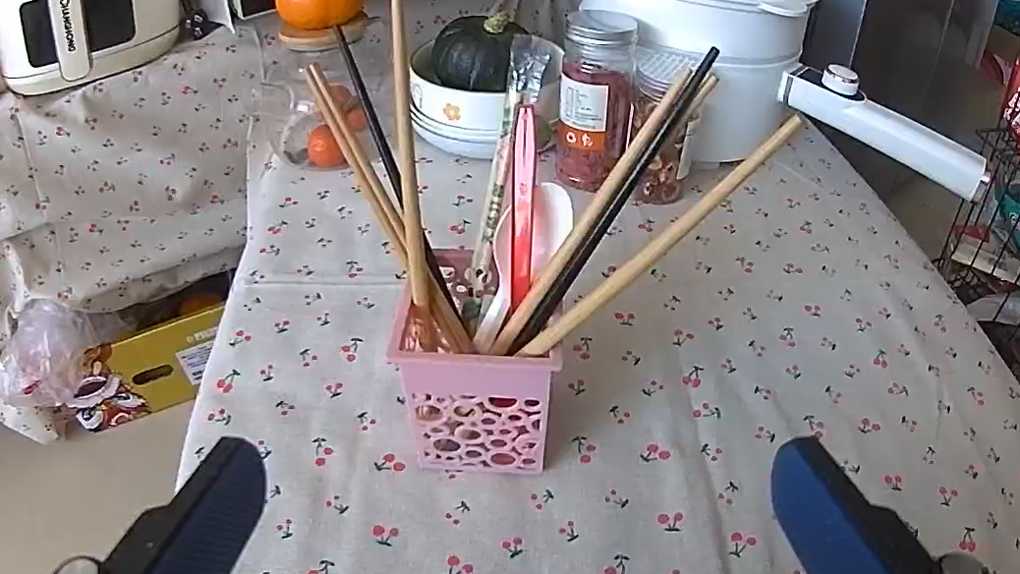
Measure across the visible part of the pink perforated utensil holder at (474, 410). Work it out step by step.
Actual size ≈ 7.0 cm
Edges: (400, 376), (549, 403)
Apparent size = sqrt((549 - 400)^2 + (403 - 376)^2) = 151 px
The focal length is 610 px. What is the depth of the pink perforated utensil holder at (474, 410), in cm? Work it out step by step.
Distance from the camera = focal length * actual size / apparent size = 610 * 7.0 / 151 = 28.3 cm
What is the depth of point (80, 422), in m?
0.62
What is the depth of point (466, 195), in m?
0.51
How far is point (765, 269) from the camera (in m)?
0.45
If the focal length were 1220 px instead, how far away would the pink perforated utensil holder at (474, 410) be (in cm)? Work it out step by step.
Distance from the camera = focal length * actual size / apparent size = 1220 * 7.0 / 151 = 56.6 cm
